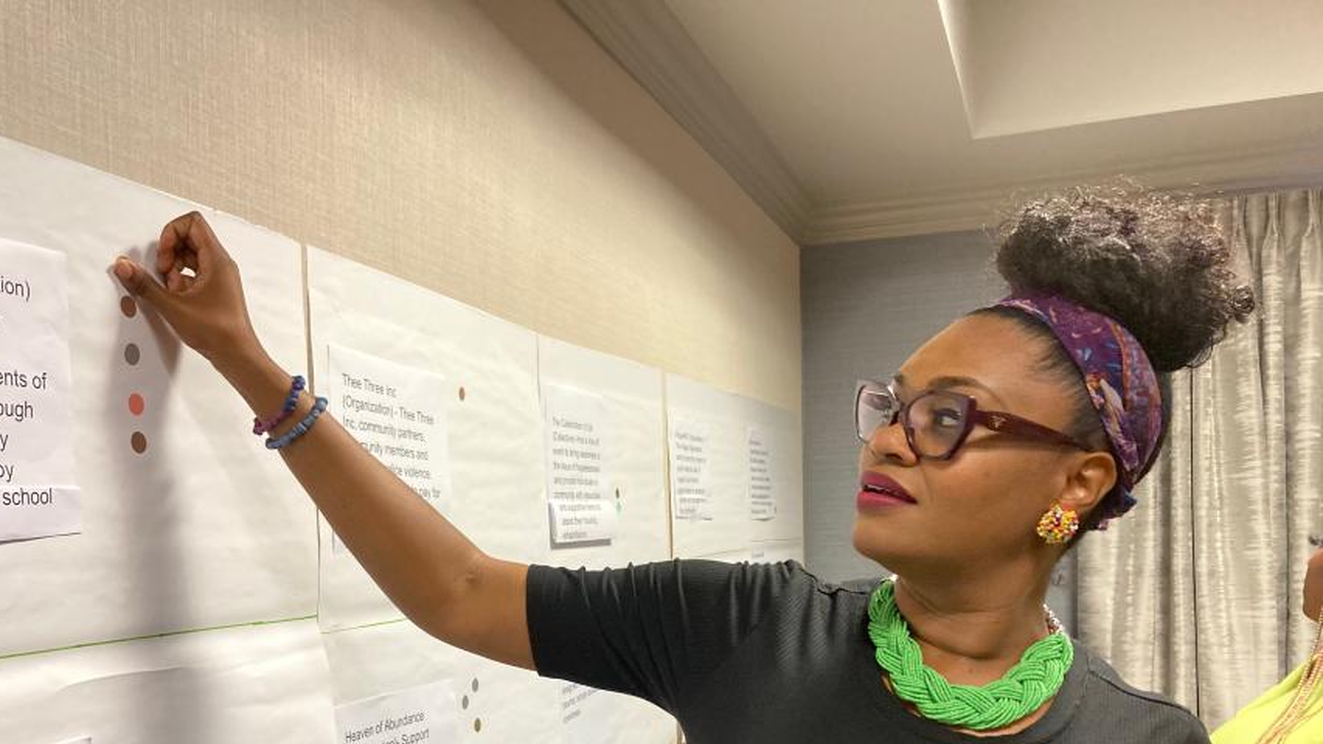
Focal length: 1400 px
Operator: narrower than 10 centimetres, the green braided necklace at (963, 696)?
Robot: no
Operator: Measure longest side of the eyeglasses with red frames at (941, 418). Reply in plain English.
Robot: I'd say 18.3 centimetres.
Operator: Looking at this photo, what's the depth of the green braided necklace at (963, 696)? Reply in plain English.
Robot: The depth is 107.2 centimetres.
